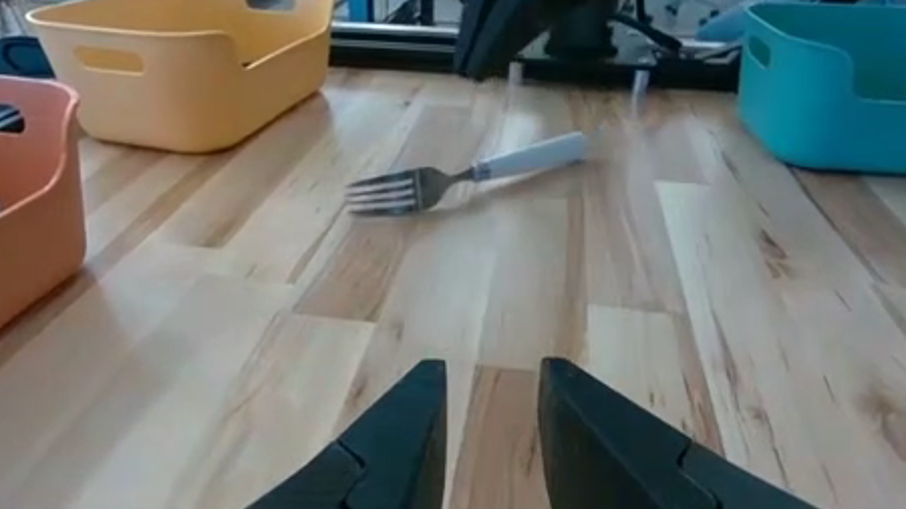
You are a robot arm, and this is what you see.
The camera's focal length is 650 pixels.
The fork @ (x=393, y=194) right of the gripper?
no
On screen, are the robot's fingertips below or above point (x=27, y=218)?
below
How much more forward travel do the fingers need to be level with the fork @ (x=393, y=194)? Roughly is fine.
26 cm
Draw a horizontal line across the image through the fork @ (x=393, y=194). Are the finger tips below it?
yes
